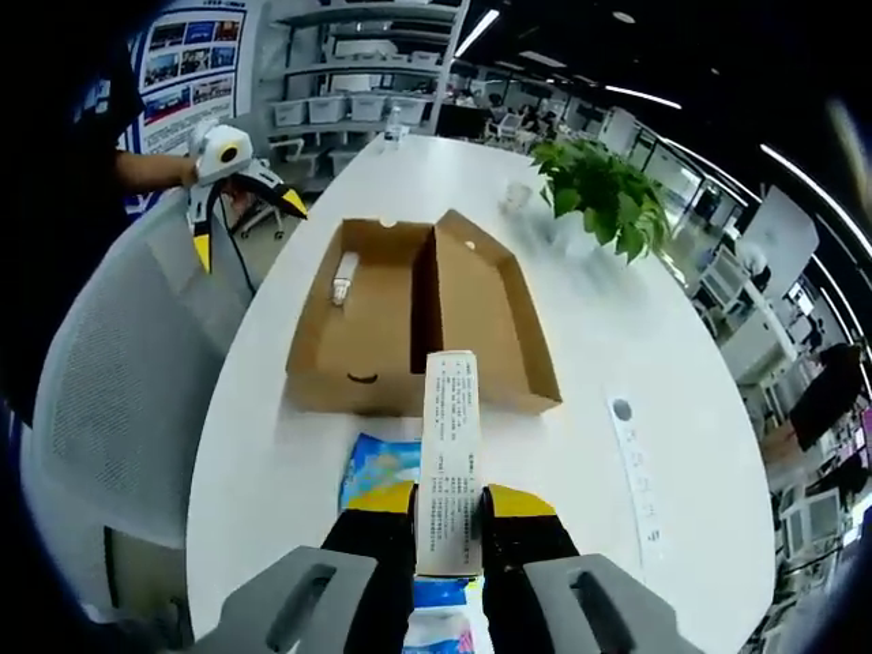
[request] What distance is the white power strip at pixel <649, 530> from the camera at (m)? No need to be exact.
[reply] about 0.28 metres
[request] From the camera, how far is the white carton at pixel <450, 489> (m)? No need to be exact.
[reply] about 0.11 metres
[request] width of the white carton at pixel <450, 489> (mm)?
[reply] about 24 millimetres
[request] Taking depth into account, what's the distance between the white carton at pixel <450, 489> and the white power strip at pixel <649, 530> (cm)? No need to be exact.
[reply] about 39 centimetres
